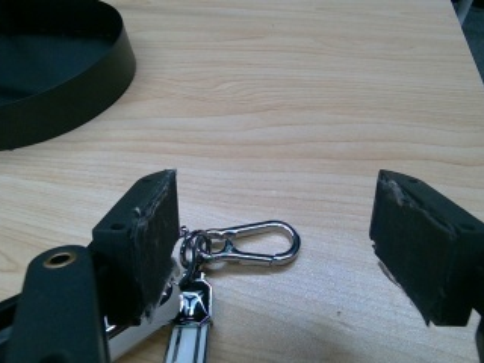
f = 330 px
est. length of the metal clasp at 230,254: 4.5 cm
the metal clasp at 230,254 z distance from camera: 14.1 cm
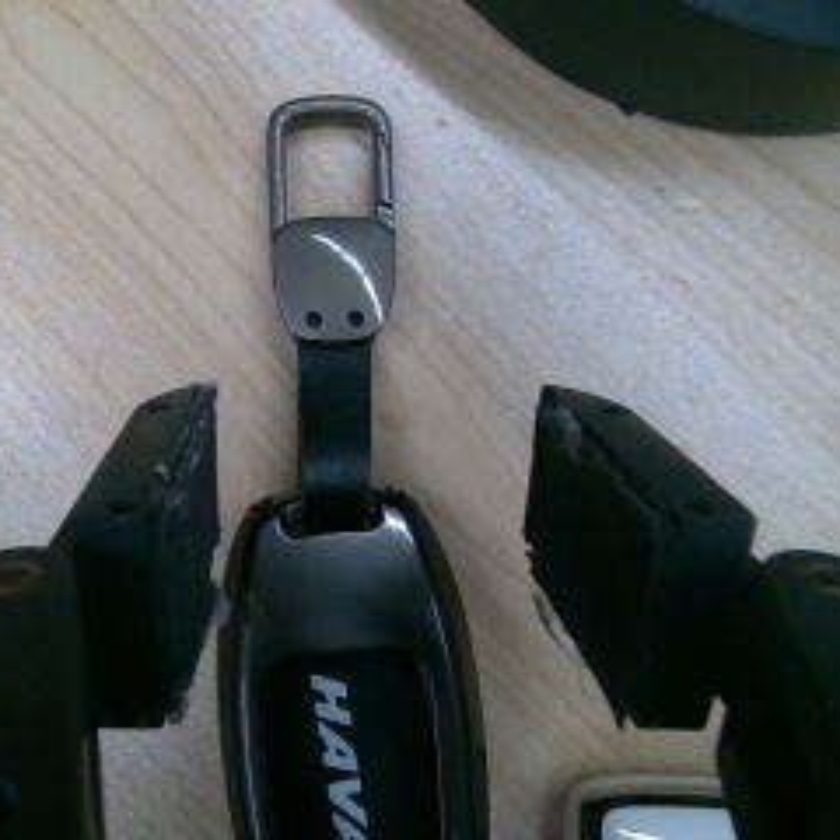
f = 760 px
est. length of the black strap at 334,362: 3.0 cm
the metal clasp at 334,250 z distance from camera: 12.5 cm
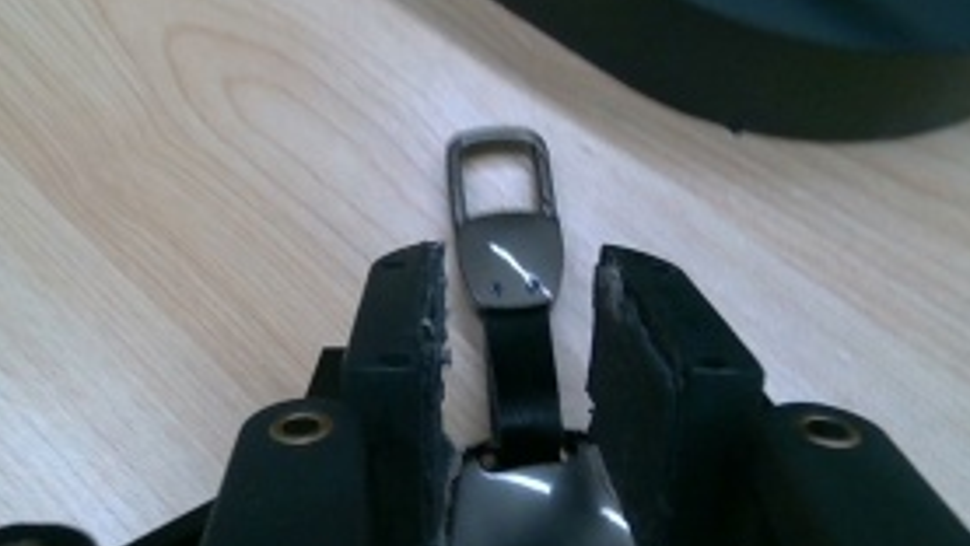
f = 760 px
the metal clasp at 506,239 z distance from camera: 14.7 cm
